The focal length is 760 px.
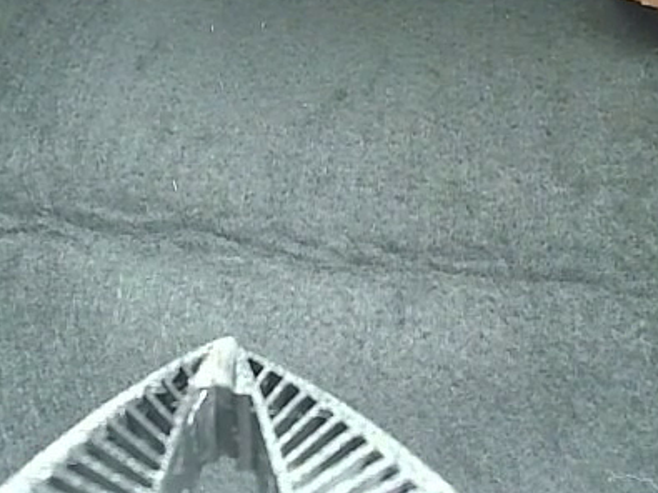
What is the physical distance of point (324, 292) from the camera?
216 mm

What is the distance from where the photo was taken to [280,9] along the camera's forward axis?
0.276m

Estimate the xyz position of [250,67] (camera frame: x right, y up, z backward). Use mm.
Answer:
(-27, 62, -260)

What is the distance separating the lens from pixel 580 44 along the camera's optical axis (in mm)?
279

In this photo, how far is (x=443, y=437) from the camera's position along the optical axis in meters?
0.192

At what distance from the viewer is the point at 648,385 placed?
0.687 feet

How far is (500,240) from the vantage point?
0.230 m

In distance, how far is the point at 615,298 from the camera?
22.3 cm

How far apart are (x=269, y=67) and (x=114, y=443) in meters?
0.184

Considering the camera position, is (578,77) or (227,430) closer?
(227,430)

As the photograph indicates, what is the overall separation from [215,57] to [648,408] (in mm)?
174

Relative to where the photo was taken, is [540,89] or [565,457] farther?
[540,89]

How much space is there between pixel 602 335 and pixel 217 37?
160 millimetres

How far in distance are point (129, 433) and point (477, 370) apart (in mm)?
125

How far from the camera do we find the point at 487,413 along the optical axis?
0.197 m

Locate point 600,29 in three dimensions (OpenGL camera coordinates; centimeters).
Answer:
(10.0, 8.1, -28.5)

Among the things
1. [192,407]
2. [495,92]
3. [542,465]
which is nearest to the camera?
[192,407]

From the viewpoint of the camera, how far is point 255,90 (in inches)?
10.02

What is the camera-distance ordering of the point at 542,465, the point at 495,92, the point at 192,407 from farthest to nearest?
the point at 495,92
the point at 542,465
the point at 192,407

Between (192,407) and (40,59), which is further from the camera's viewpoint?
(40,59)

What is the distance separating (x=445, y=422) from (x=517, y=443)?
0.018 meters

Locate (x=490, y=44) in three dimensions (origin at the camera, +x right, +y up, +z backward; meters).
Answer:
(0.058, 0.073, -0.276)
